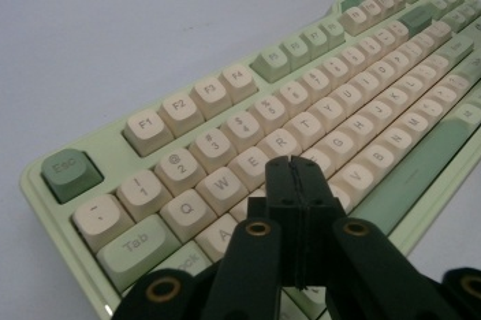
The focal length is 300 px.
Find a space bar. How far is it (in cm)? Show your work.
Pixel: (384, 208)
Opposite edges: (401, 163), (427, 187)
Size in the image = sqrt((427 - 401)**2 + (187 - 163)**2) = 35 px
Actual size ~ 1.7 cm
Depth = focal length * actual size / size in the image = 300 * 1.7 / 35 = 14.6 cm
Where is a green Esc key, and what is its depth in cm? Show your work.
Pixel: (70, 172)
Opposite edges: (57, 151), (81, 192)
Size in the image = sqrt((81 - 57)**2 + (192 - 151)**2) = 48 px
Actual size ~ 2.0 cm
Depth = focal length * actual size / size in the image = 300 * 2.0 / 48 = 12.5 cm
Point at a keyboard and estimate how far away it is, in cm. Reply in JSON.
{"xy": [380, 95], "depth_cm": 18.3}
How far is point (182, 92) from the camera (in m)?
0.153
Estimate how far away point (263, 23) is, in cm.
26.6
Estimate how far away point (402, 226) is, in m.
0.137
